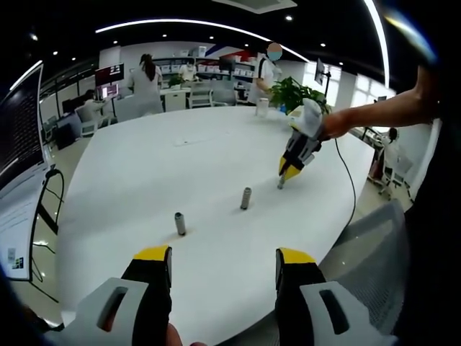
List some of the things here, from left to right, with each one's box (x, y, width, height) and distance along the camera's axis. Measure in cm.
- green potted plant: [169, 74, 15, 15], 285.5 cm
- white office chair: [188, 81, 24, 27], 269.9 cm
- white office chair: [212, 89, 25, 18], 212.9 cm
- black computer monitor: [219, 56, 17, 17], 333.4 cm
- green potted plant: [271, 77, 60, 38], 69.5 cm
- black computer monitor: [314, 59, 11, 27], 138.3 cm

